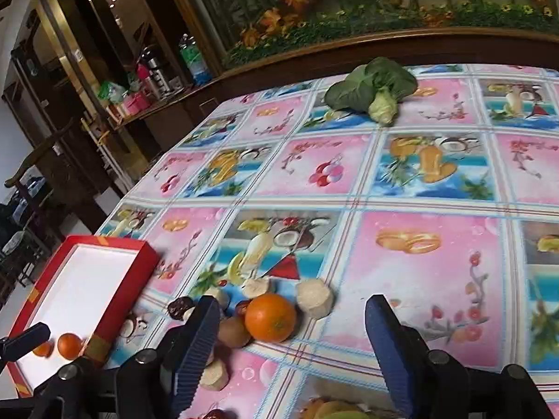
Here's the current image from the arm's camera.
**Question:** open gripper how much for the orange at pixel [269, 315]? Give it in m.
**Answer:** Something like 0.035 m.

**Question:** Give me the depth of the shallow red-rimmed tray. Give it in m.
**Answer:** It's about 0.328 m away.

